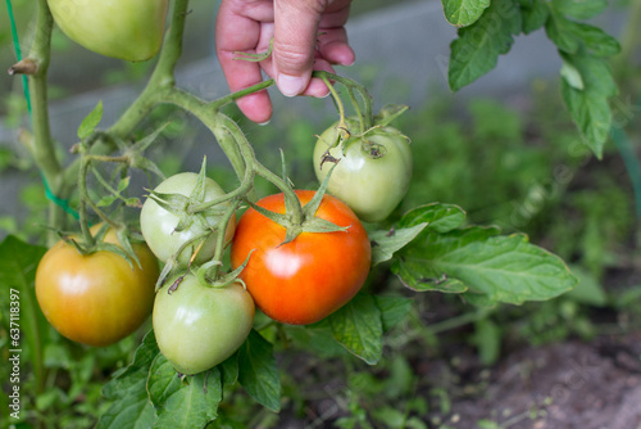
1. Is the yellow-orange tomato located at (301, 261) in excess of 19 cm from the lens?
Yes.
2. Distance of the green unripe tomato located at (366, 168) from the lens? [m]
0.450 m.
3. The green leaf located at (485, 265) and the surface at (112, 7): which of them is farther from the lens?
The green leaf located at (485, 265).
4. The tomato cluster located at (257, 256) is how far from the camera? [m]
0.424 m.
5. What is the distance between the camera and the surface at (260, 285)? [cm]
42.4 cm.
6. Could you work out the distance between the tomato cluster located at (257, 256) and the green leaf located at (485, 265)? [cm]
13.4 cm.
